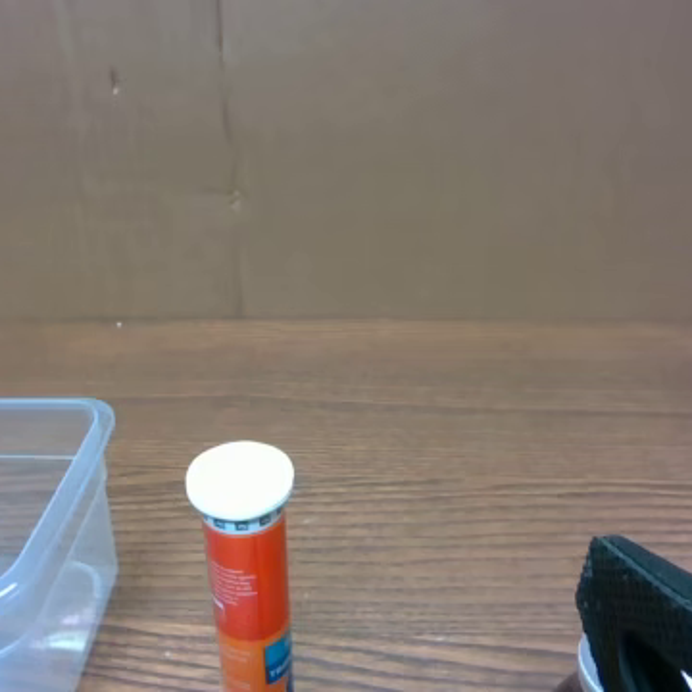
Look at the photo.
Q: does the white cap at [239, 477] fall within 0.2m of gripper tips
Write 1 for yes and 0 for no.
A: 1
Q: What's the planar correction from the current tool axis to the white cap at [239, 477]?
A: 0.012m to the left and 0.049m down
